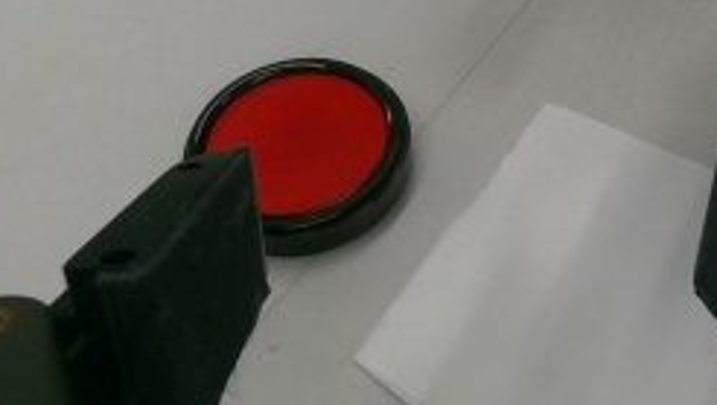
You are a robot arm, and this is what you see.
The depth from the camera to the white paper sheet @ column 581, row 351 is 155 mm.
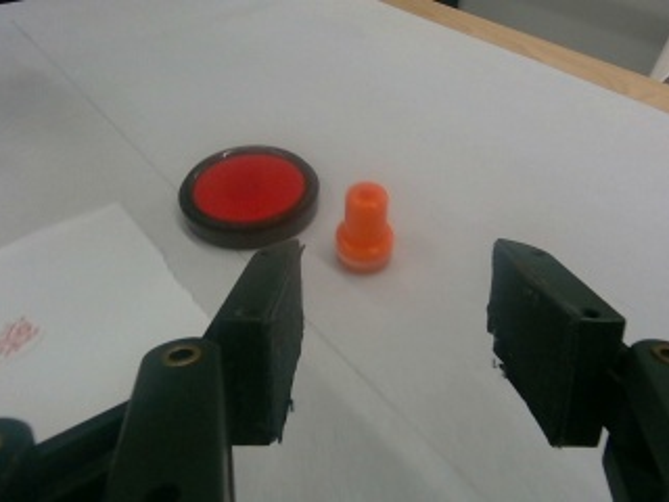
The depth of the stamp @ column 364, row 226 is 191 mm.
